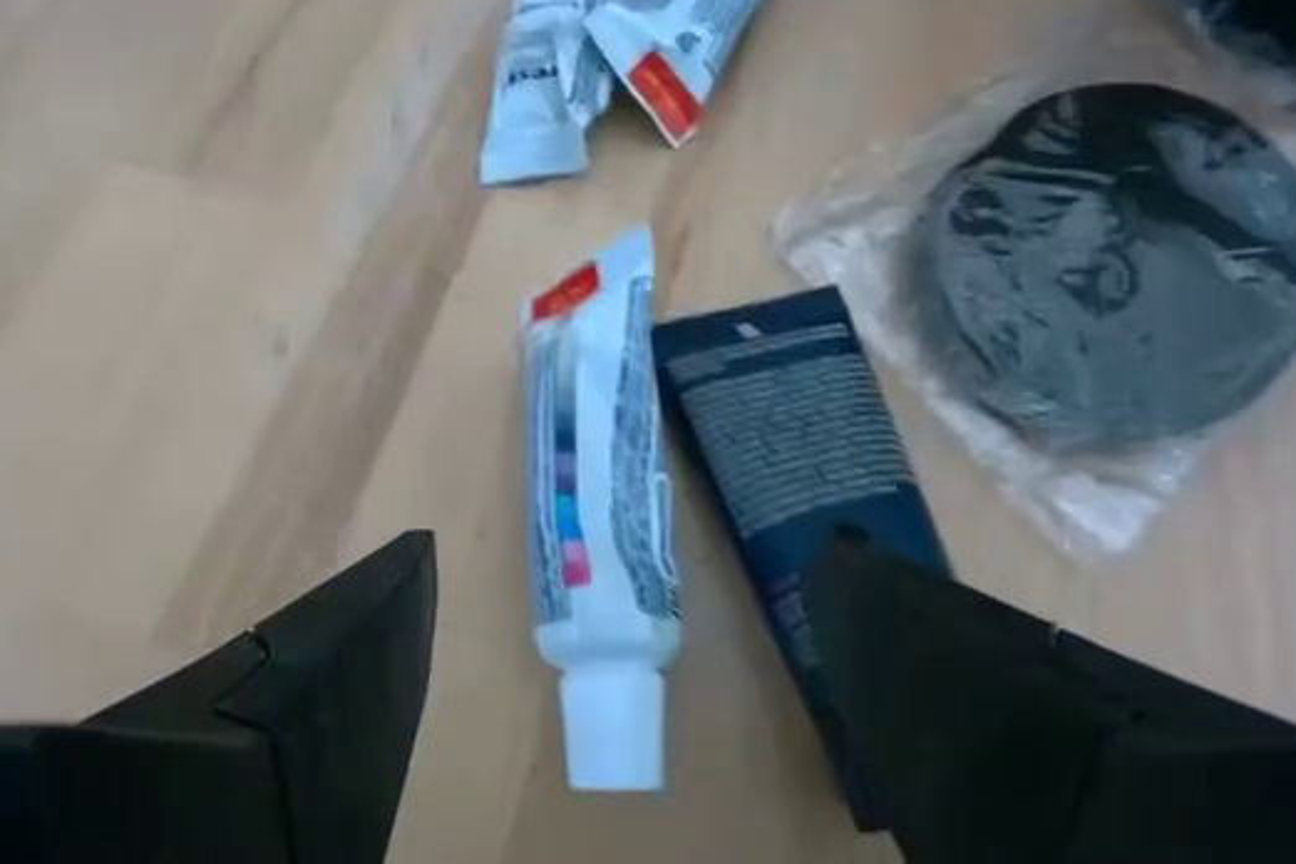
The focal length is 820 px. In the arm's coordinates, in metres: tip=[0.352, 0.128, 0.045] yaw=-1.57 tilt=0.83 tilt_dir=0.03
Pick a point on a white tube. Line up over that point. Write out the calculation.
White tube: at (604, 579)
Going straight down, the gripper lands at: (608, 616)
Error right in the picture ≈ -0.001 m
Error up in the picture ≈ 0.006 m
Picture right, in the arm's axes = (cos(yaw), sin(yaw)) = (cos(-1.57), sin(-1.57)) = (0.001, -1.000)
Picture up, in the arm's axes = (-sin(yaw), cos(yaw)) = (1.000, 0.001)
Move = error right × picture right + error up × picture up = -0.001 × (0.001, -1.000) + 0.006 × (1.000, 0.001) = (0.006, 0.001) m
Target = tip + move = (0.352, 0.128) + (0.006, 0.001) = (0.358, 0.129) m
Length of the move = √(0.006² + 0.001²) = 0.006 m
Lined up to begin with (within 0.02 m)? 0.006 < 0.02, so yes
